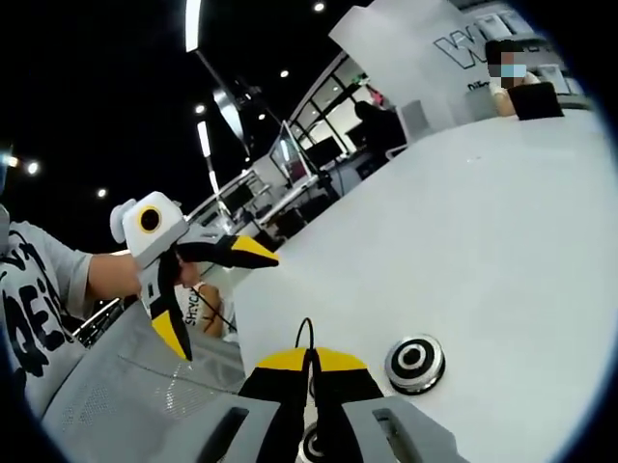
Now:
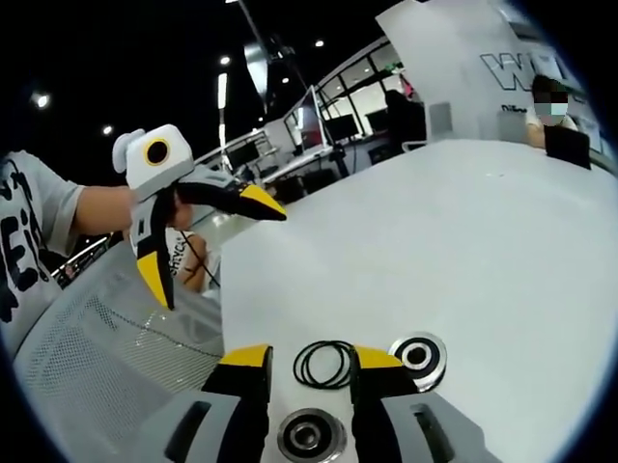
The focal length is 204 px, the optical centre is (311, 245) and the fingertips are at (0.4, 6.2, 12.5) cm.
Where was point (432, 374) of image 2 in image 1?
[427, 373]
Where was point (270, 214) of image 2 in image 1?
[264, 261]
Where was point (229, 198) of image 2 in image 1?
[223, 252]
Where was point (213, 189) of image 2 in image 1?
[208, 246]
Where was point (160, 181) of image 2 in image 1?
[159, 246]
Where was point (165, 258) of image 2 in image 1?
[178, 315]
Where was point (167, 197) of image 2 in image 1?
[169, 258]
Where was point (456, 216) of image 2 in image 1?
[441, 213]
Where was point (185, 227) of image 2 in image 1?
[193, 282]
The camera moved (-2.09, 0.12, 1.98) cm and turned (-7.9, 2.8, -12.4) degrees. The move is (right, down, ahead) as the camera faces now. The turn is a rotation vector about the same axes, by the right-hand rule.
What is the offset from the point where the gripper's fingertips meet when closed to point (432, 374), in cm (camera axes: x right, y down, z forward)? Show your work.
In image 1: (427, 373)
Lens distortion: too large to triangulate
Depth by eye ≈ 8.9 cm
Right of the camera ≈ 7.3 cm
Down from the camera ≈ 7.8 cm
Offset = (right, down, depth) - fingertips = (7.3, 7.8, 8.9) - (0.4, 6.2, 12.5) = (6.9, 1.6, -3.6) cm
Between the fingers? no
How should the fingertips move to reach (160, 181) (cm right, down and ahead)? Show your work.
In image 1: (159, 246)
Lens distortion: too large to triangulate
Depth by eye ≈ 16.1 cm
Right of the camera ≈ -15.5 cm
Down from the camera ≈ -6.5 cm
Offset = (right, down, depth) - fingertips = (-15.5, -6.5, 16.1) - (0.4, 6.2, 12.5) = (-15.9, -12.7, 3.6) cm
Between the fingers? no
